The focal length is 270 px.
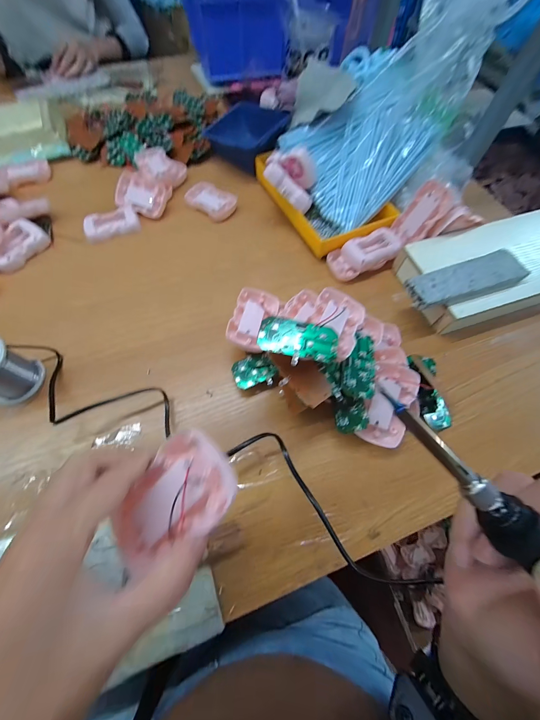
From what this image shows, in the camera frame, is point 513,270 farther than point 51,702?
Yes

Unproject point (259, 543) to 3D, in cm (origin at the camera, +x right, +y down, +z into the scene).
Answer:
(-1.1, 18.7, 27.3)

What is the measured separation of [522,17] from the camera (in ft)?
1.127

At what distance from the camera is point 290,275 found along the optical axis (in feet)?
1.353

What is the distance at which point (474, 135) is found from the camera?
404mm

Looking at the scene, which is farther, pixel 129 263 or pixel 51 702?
pixel 129 263

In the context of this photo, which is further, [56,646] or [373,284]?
[373,284]

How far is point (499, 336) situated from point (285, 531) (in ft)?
1.253

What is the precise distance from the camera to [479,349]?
1.203 feet

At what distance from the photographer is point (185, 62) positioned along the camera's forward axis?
759 millimetres

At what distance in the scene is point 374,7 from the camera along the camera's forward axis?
504 mm

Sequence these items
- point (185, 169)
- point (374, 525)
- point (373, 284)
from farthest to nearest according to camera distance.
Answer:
point (185, 169) → point (373, 284) → point (374, 525)

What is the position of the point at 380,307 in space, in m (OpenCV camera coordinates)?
(0.164, -0.077, 0.398)

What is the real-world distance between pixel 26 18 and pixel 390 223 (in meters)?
1.035

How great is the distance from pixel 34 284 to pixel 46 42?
0.805m

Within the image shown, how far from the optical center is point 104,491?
0.140 metres

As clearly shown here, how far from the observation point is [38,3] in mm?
651

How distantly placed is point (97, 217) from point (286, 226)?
1.048 ft

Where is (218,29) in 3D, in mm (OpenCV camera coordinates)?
(-107, -690, 559)

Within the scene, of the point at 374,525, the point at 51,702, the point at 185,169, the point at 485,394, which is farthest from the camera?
the point at 185,169

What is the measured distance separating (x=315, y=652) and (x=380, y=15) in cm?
99.5

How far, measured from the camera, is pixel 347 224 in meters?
0.423

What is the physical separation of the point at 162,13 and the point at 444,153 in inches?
77.85
